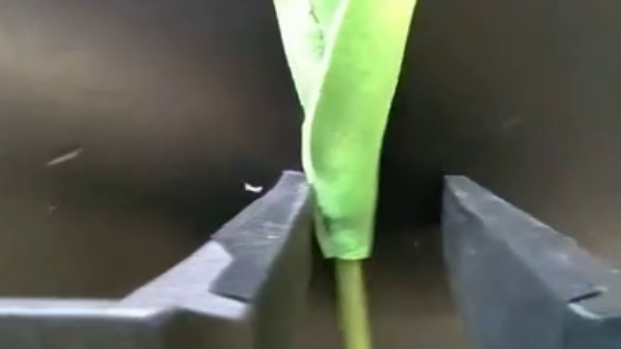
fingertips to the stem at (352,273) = 1.8 centimeters
